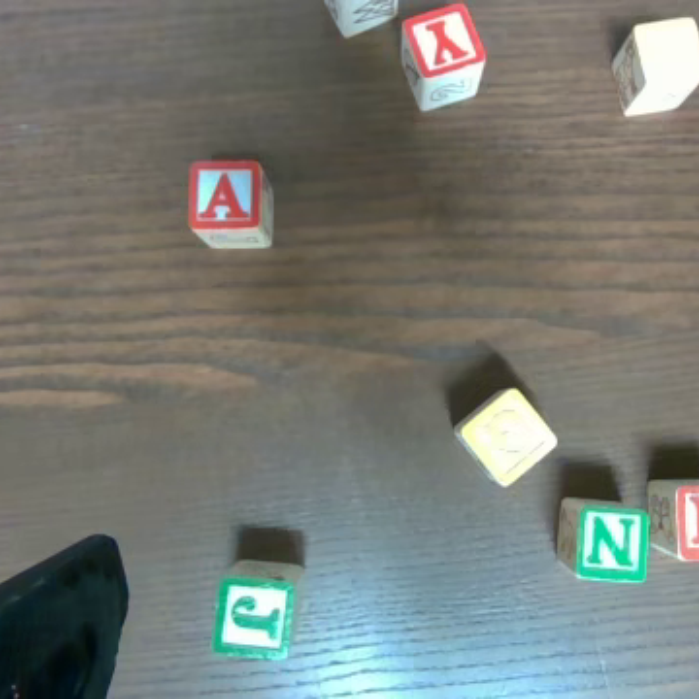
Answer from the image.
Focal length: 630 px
[request] To pick up the yellow-faced cube at column 505, row 435, how wide is it across, in millimeters? Tell me briefly.
[reply] About 31mm across.
[request] How far off is the yellow-faced cube at column 505, row 435 from whoever took this picture, in millimeters? Tell me briefly.
[reply] 261mm, roughly.
